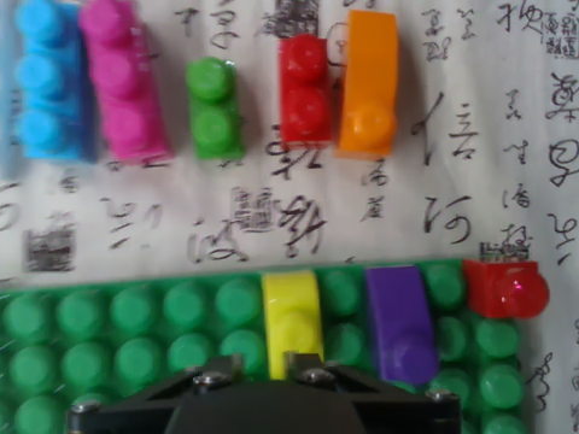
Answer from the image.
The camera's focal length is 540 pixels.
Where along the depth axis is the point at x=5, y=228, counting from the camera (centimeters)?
About 35.3 cm.
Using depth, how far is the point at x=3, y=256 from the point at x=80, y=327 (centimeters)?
About 8.3 cm.
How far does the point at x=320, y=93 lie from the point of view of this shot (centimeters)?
About 31.7 cm.
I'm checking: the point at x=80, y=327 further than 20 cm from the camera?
Yes.
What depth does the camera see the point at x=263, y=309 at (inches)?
About 13.2 in.
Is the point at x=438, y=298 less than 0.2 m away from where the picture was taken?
No.
